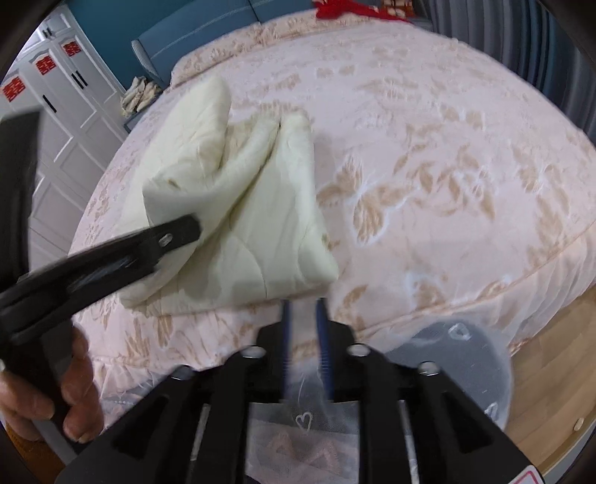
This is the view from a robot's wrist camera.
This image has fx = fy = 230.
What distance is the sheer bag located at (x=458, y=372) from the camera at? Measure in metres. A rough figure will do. About 0.14m from the camera.
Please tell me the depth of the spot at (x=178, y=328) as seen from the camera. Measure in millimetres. Its depth is about 256mm.
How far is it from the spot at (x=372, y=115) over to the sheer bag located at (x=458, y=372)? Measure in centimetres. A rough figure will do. My estimate is 39cm.
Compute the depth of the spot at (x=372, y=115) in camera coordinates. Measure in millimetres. Roughly 335mm from the viewpoint.
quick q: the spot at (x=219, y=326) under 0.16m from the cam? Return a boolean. False
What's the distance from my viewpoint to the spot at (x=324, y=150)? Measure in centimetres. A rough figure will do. Somewhere near 32cm.
